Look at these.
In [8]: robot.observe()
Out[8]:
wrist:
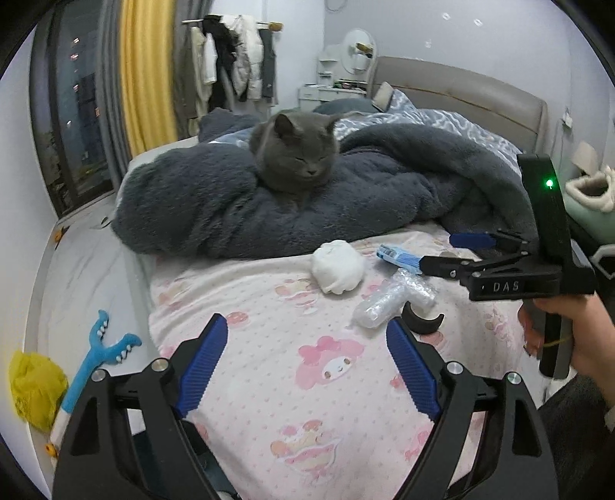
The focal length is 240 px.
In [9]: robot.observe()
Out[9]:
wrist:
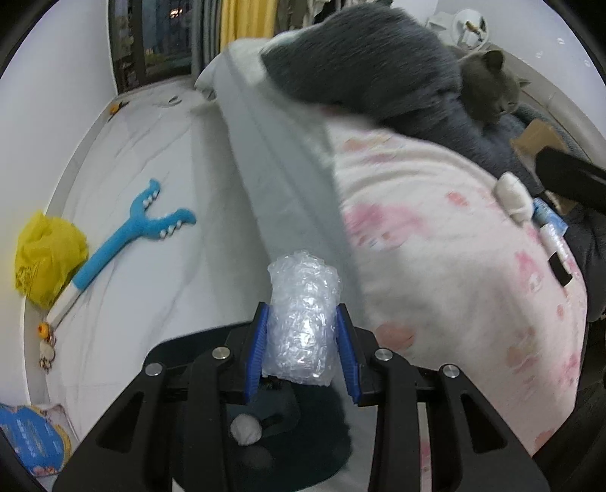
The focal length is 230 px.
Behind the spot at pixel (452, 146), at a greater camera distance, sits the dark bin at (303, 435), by 15.8 centimetres.
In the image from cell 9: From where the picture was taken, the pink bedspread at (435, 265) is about 14.4 centimetres away.
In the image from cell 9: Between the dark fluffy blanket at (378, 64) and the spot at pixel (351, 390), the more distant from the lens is the dark fluffy blanket at (378, 64).
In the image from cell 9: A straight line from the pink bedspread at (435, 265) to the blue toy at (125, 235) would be 75.6 centimetres long.
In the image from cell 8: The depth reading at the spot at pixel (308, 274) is 30.5 centimetres.
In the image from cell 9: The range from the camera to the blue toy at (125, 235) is 56.1 centimetres.
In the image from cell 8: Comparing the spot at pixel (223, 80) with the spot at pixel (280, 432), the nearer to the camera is the spot at pixel (280, 432).
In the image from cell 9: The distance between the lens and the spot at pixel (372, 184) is 18.2 centimetres.
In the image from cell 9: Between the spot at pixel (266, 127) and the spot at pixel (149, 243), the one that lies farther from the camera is the spot at pixel (149, 243).
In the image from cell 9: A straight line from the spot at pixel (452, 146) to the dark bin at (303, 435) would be 57.1 centimetres long.
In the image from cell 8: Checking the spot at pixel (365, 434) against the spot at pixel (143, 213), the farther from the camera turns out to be the spot at pixel (143, 213).
